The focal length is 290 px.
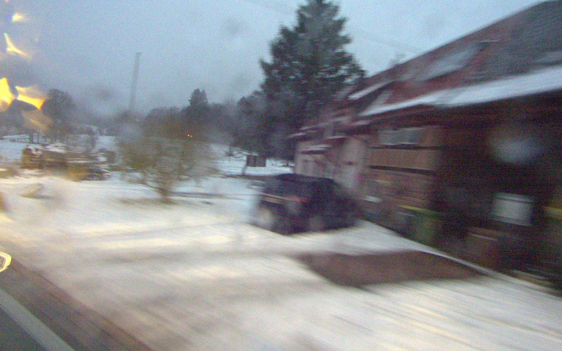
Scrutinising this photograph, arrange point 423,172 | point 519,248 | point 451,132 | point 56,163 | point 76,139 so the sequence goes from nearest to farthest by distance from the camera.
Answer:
point 519,248
point 451,132
point 423,172
point 76,139
point 56,163

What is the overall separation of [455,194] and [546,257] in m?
2.86

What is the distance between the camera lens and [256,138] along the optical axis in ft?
96.5

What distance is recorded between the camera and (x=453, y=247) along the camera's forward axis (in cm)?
912

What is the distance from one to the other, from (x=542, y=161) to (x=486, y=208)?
175 cm

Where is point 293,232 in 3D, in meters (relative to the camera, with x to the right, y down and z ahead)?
(0.32, 1.36, 8.26)

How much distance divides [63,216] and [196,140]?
478cm

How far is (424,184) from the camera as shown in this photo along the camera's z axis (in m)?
10.4

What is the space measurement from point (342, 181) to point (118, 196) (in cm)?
1077

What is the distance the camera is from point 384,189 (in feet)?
40.9

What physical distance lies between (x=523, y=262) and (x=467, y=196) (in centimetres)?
235

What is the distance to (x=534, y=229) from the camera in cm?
705

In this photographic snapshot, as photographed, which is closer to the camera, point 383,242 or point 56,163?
point 383,242

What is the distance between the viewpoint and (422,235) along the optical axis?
9281mm

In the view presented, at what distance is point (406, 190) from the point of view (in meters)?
11.2

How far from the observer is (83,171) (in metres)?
14.1

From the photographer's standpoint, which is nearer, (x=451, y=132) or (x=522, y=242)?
(x=522, y=242)

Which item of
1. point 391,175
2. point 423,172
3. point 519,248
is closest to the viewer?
point 519,248

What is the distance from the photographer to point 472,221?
8540mm

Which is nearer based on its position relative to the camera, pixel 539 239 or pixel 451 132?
pixel 539 239

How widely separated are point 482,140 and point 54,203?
12.3m

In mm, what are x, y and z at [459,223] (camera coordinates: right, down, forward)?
(5480, 1197, 8944)

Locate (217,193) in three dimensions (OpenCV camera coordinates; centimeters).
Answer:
(-351, 53, 1567)
